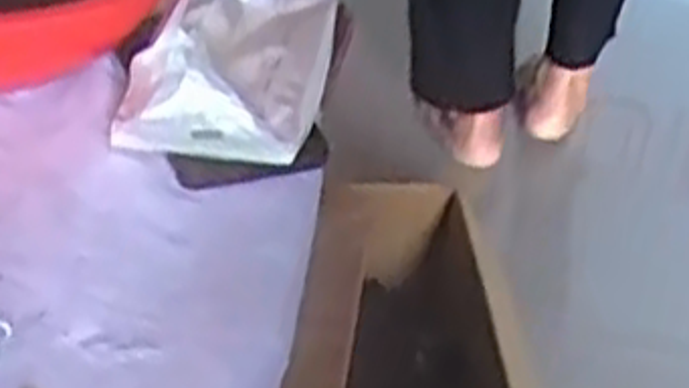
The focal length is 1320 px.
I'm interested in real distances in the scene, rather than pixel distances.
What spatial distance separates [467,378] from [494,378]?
0.020 metres

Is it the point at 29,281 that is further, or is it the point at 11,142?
the point at 11,142

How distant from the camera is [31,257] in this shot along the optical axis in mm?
553

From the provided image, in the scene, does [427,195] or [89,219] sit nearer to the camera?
[89,219]

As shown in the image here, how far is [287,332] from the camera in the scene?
1.713 ft

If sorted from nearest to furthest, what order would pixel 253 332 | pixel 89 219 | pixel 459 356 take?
pixel 253 332 < pixel 89 219 < pixel 459 356

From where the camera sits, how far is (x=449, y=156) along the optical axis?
1.471 m

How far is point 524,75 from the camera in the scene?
1477 millimetres

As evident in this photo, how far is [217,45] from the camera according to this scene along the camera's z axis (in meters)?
0.637

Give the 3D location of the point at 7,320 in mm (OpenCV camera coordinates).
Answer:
(-136, 51, 521)

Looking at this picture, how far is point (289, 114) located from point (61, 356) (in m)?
0.170

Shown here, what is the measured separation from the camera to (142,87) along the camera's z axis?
0.595 metres

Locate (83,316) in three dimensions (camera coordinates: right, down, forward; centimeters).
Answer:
(-10.5, 4.9, 52.5)

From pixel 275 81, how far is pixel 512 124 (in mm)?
796

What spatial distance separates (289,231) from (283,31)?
5.03 inches

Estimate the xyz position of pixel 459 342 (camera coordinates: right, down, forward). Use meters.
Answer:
(0.089, 0.115, 1.025)

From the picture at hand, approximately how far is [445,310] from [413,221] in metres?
0.160

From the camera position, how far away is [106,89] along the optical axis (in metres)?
0.656

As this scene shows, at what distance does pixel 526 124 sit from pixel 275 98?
0.834m

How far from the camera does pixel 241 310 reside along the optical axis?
528 mm

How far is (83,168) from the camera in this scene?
604mm

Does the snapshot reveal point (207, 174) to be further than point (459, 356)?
No

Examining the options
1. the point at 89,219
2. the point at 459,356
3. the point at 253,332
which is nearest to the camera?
the point at 253,332
